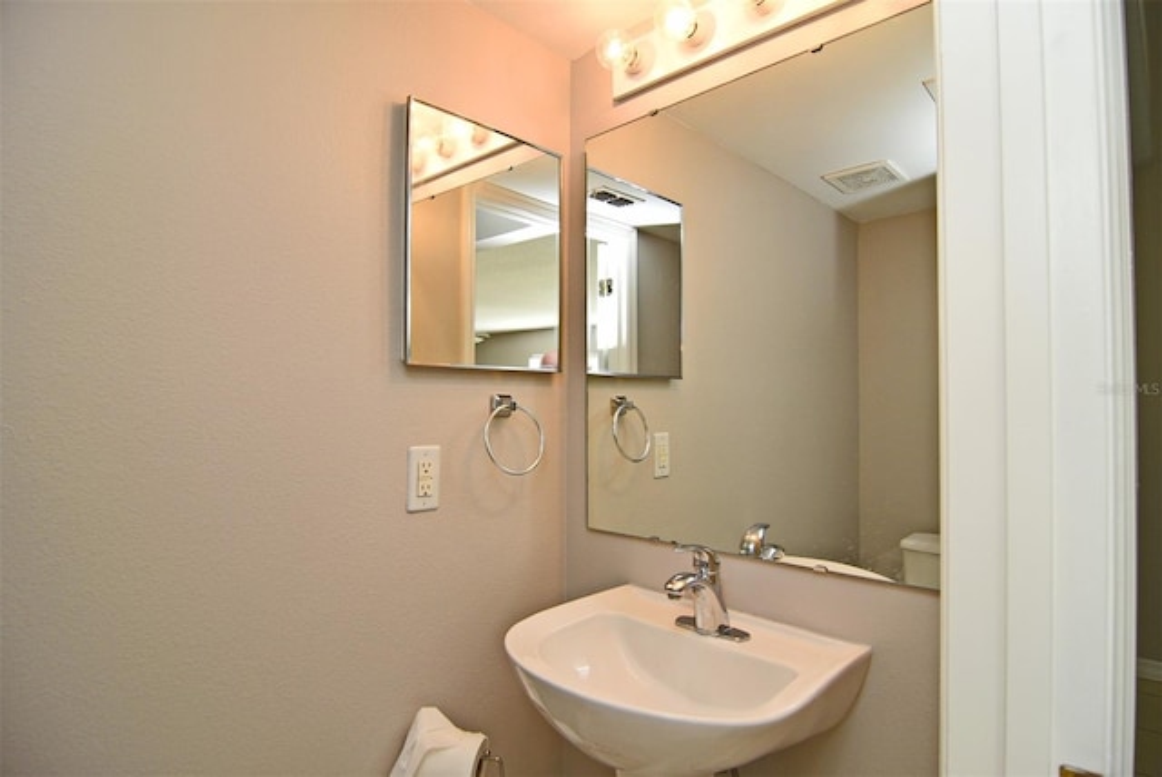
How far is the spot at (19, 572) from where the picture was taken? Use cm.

approximately 110.8 cm

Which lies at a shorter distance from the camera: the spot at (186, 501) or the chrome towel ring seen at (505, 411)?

the spot at (186, 501)

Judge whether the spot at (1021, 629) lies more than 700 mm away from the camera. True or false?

true

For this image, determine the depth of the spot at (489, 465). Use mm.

approximately 1667 mm

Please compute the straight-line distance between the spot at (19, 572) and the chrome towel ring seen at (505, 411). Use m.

approximately 0.927 m

